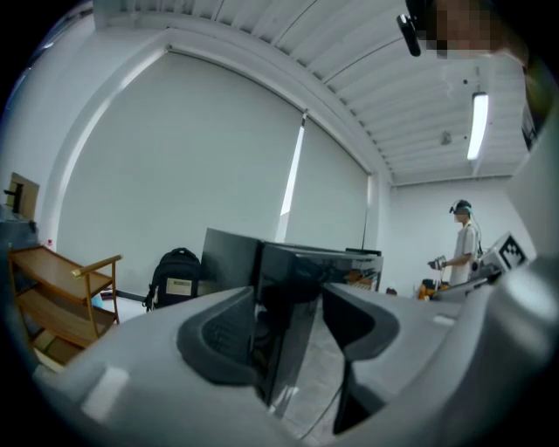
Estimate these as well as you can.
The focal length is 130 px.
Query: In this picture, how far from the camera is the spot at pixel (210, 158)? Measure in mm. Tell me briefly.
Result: 778 mm, roughly.
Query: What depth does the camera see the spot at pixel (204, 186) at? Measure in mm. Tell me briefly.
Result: About 772 mm from the camera.
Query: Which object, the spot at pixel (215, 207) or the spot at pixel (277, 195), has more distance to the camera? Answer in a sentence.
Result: It would be the spot at pixel (277, 195).
